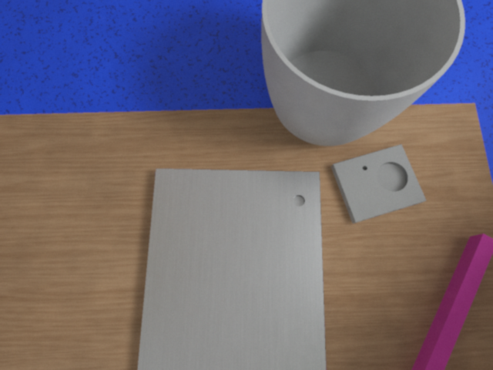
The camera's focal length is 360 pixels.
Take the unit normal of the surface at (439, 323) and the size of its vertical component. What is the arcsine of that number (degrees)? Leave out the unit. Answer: 0
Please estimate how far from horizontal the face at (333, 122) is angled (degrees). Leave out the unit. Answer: 85
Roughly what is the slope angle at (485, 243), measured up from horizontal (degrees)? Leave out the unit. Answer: 0
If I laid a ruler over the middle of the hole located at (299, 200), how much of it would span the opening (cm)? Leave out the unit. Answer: 1
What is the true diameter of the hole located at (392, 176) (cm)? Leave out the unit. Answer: 3
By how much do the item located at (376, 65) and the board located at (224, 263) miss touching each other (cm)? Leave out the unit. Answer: 3
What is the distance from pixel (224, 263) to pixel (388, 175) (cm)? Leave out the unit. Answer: 17
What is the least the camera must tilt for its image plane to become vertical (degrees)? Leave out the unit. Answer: 75
